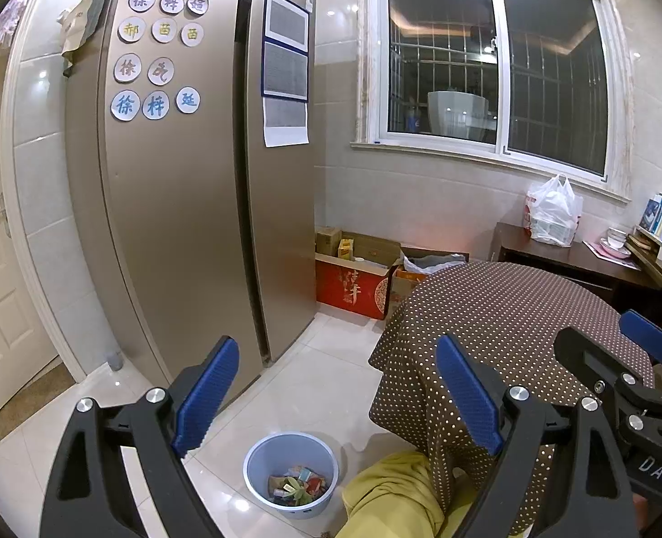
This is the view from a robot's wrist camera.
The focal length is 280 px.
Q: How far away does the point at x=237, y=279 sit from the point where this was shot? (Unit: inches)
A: 37.0 inches
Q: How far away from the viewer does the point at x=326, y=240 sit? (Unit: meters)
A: 1.554 meters
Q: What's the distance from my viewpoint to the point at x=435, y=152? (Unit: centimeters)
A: 127.3 centimeters
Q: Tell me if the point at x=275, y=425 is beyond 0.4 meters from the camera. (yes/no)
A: yes
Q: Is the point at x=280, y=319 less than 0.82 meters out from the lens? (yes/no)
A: no
